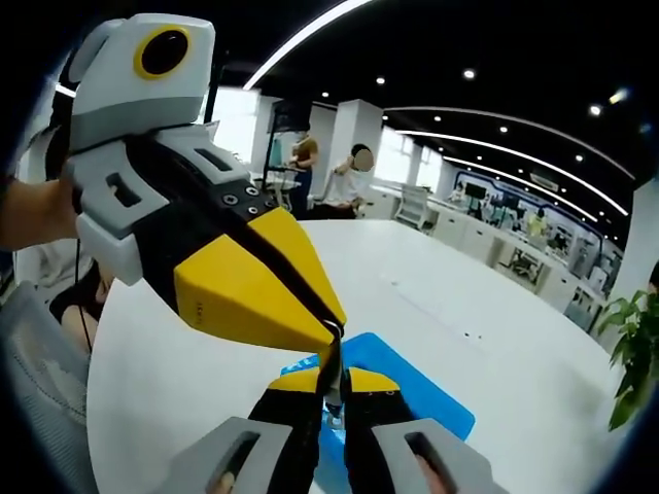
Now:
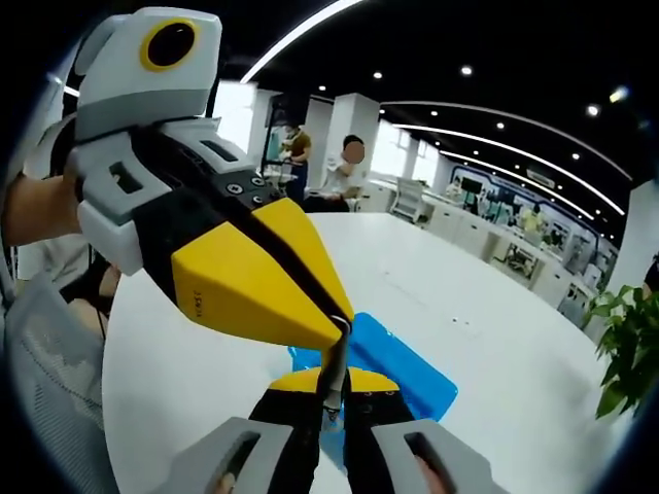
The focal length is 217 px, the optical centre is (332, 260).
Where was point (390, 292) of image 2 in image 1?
[396, 304]
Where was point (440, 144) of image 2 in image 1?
[443, 150]
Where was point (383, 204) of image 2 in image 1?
[387, 211]
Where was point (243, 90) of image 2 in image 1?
[246, 96]
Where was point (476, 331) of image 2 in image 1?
[487, 345]
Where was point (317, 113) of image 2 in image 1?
[320, 120]
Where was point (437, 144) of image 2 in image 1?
[440, 150]
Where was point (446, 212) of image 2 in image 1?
[451, 218]
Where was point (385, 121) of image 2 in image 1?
[388, 128]
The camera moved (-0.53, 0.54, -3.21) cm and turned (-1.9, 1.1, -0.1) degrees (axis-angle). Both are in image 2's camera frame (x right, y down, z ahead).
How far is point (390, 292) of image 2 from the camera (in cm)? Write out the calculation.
Match in image 1: (396, 304)
Lens distortion: small
Without the rotation = (396, 304) rotated by (1.9, -1.1, 0.1) degrees = (391, 296)
Parallax in y = 296 − 292 = 4 px, too small to triangulate
Estimated depth ≈ 44.8 cm
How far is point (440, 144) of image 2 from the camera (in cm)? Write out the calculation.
Match in image 1: (443, 150)
Lens distortion: too large to triangulate
Estimated depth ≈ 484.9 cm
